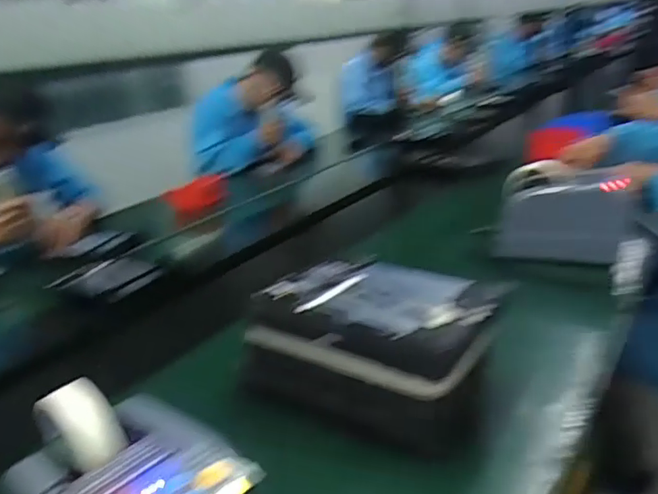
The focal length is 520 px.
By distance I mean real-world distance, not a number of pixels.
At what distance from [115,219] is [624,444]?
1522 millimetres

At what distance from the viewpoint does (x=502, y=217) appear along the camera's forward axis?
3.053 feet

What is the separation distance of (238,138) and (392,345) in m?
1.645

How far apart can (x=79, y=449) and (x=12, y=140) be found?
123.6cm

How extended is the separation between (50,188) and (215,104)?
82.8cm

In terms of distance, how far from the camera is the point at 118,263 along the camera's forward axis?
119.7 centimetres

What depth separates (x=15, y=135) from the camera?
1350 millimetres

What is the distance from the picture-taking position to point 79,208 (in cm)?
141.3

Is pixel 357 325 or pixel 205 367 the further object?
pixel 205 367

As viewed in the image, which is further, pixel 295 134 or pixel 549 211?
pixel 295 134

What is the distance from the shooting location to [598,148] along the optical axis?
1.256 meters

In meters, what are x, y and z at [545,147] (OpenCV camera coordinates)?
(0.661, -0.304, 1.605)

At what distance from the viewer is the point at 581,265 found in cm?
88.2

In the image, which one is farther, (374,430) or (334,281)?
(334,281)

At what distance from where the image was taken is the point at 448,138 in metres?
2.431

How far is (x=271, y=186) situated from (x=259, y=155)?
0.251m

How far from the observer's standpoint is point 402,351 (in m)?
0.483

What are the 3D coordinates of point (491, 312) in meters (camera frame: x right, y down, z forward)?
(0.158, 0.063, 0.508)

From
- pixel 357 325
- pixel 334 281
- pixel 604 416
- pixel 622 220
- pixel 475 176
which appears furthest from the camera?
pixel 475 176

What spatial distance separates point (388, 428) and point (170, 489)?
261 mm

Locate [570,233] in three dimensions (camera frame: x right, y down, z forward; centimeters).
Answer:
(40.4, -2.3, 87.6)

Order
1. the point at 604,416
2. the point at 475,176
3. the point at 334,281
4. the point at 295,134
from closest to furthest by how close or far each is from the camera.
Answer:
the point at 334,281 → the point at 604,416 → the point at 475,176 → the point at 295,134

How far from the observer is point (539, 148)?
5.283 ft
